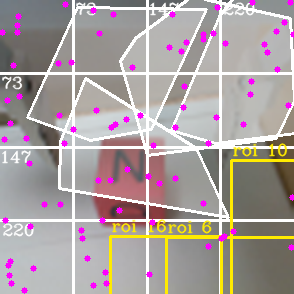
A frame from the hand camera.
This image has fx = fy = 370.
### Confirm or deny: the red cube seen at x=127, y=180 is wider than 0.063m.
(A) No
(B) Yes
(A) No

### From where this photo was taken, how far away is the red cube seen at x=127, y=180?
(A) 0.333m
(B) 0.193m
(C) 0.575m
(B) 0.193m

